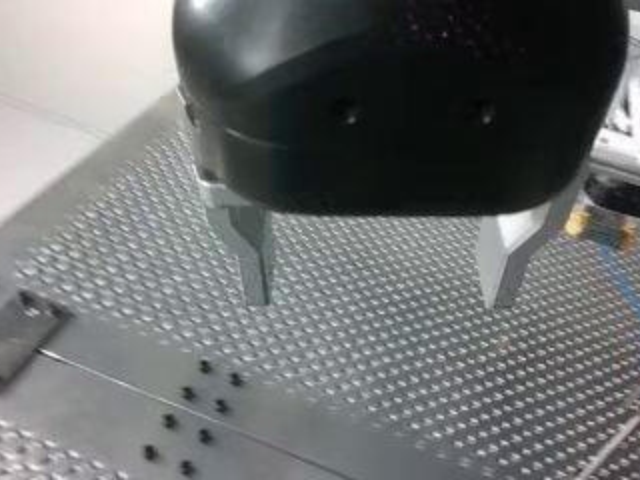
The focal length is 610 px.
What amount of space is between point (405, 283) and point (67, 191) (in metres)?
0.385

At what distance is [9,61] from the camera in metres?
2.080

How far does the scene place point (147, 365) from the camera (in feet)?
1.715

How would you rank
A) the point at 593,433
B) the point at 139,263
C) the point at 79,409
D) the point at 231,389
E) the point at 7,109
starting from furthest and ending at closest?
the point at 7,109 > the point at 139,263 > the point at 593,433 > the point at 231,389 > the point at 79,409

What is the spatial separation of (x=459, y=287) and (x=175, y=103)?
47.2 cm

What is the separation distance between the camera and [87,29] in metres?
1.902

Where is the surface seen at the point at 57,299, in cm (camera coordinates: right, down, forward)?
(-23.9, 5.4, 55.9)

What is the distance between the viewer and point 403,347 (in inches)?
23.51

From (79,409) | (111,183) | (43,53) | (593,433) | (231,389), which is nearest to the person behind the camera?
(79,409)

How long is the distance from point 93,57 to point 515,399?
1792mm

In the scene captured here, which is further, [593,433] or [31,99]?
[31,99]

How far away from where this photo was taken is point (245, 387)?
1.722 ft

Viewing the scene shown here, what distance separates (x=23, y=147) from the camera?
201.7 cm

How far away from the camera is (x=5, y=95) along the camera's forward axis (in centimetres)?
217.1

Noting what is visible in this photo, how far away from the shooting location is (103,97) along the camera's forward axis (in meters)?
2.023

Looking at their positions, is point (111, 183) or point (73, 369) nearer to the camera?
point (73, 369)

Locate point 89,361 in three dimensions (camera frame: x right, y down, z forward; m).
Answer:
(-0.194, 0.102, 0.515)

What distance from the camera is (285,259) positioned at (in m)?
0.662

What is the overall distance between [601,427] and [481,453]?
0.135m

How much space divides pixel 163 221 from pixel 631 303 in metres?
0.558

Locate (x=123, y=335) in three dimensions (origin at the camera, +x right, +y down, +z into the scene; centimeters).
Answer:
(-17.5, 8.5, 54.3)

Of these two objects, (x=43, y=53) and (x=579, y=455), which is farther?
(x=43, y=53)

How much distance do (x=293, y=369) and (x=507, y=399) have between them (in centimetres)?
20.6
